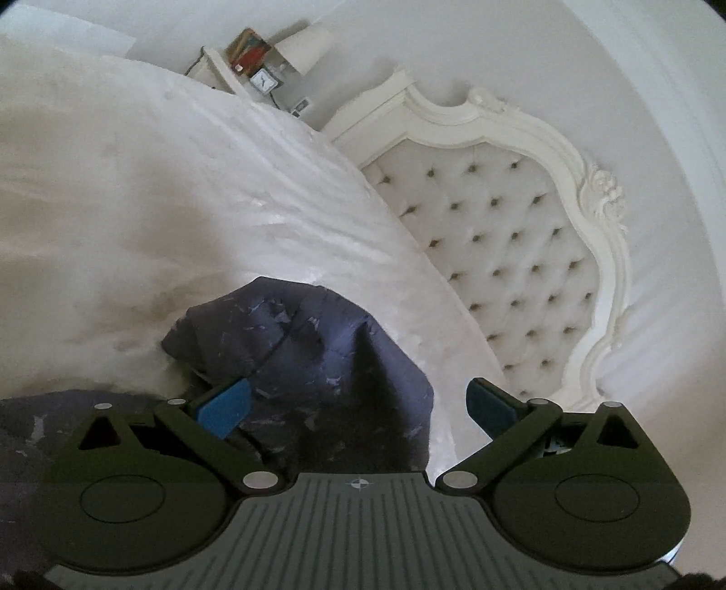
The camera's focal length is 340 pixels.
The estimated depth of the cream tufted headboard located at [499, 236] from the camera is 126.4 centimetres.
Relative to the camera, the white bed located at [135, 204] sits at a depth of 30.1 centimetres.
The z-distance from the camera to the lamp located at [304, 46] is 112.9 centimetres.
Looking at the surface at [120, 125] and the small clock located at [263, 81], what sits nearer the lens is the surface at [120, 125].
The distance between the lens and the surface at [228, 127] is 57.4 centimetres.
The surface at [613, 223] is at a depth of 112.3 centimetres.
